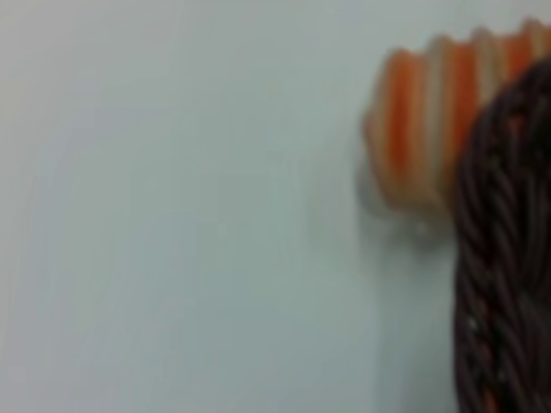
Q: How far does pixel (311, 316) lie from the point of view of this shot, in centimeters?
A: Roughly 32.0 centimeters from the viewpoint.
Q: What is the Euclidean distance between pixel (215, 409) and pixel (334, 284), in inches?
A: 2.4 inches
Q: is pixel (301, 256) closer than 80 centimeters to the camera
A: yes
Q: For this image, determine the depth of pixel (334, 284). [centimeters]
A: Approximately 32.3 centimeters.
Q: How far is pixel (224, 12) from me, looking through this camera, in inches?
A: It's 14.6 inches away.
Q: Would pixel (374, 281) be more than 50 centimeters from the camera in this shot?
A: no
